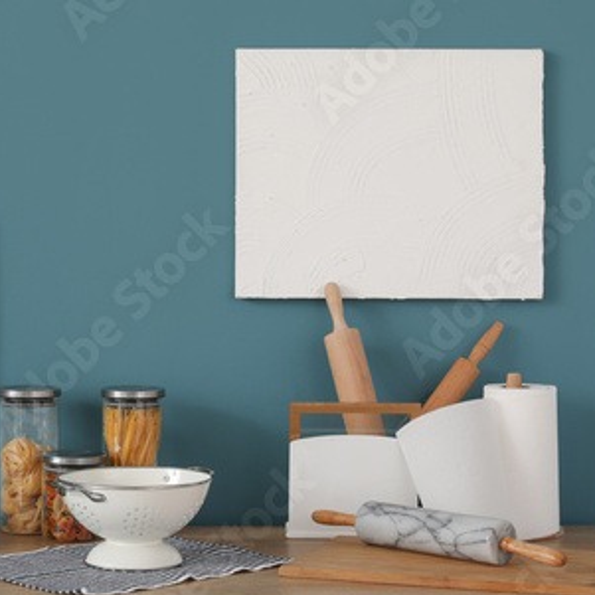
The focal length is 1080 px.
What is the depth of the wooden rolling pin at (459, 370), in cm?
187.6
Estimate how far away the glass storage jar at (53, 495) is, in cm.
175.3
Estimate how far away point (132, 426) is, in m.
1.819
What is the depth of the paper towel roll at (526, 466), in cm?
173.8
